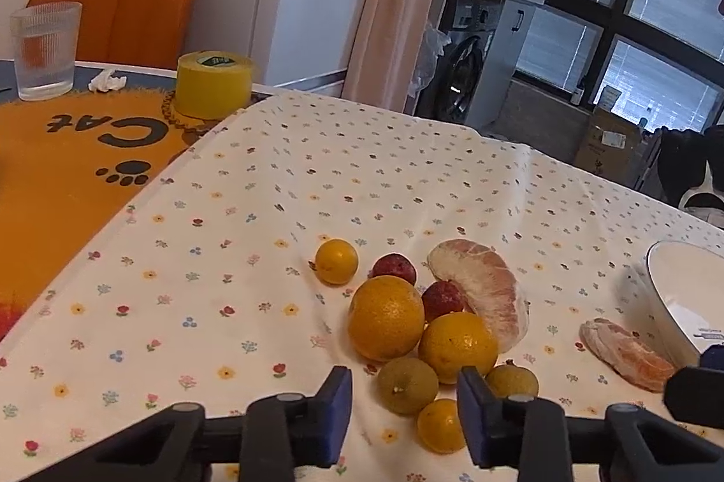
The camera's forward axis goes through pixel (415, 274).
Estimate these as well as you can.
Question: Suppose the camera sits at the origin with axes x forward, y left, z up. Where, in meters, is the peeled pomelo wedge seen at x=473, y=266?
Answer: 0.298, -0.041, -0.001

Question: How many meters is the yellow tape roll from the camera along each axis? The axes are x forward, y left, z up; give signed x, y, z.
Answer: 0.394, 0.180, 0.171

